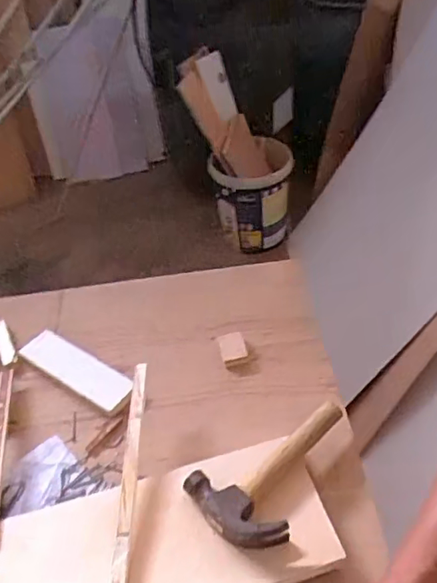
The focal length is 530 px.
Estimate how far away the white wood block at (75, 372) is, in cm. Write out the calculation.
Endpoints: (31, 340), (126, 402)
True span ≈ 17.0 cm
Span in the image = √((126 − 31)² + (402 − 340)²) = 113 px
Distance from the camera = focal length × true span / span in the image = 530 × 17.0 / 113 = 79.7 cm
